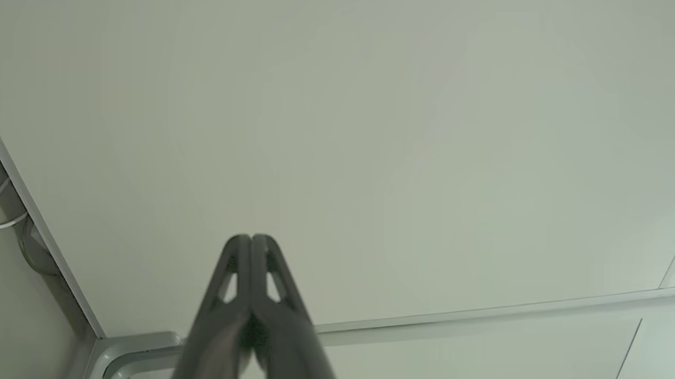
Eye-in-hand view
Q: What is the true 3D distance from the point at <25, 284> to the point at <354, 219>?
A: 24.9 inches
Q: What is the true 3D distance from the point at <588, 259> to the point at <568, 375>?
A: 13.8 inches
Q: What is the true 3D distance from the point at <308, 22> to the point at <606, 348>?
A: 38.1 inches
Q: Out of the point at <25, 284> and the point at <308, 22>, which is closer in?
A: the point at <308, 22>
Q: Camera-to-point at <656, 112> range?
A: 28.8 inches
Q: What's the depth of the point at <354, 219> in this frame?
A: 29.6 inches
